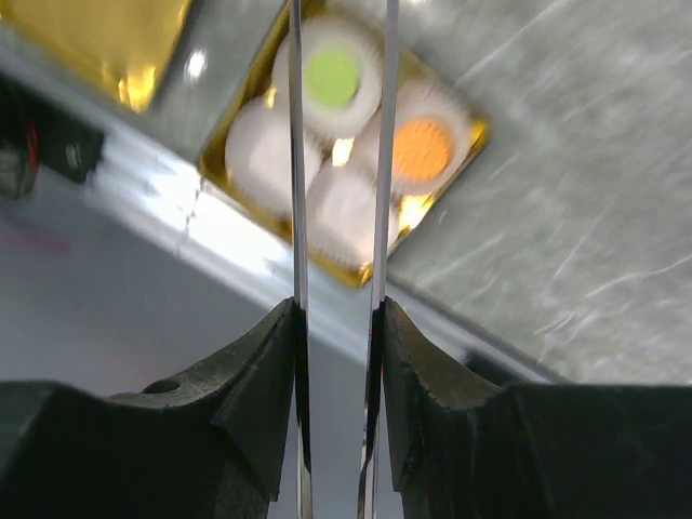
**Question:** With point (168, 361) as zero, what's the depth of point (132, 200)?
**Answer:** -67 mm.

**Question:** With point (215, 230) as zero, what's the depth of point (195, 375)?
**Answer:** -338 mm.

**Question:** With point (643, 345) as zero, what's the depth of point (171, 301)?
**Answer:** 77 mm.

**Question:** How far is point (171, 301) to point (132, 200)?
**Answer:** 113 mm.

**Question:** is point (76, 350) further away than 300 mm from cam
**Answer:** Yes.

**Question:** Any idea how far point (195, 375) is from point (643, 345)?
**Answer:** 424 mm.

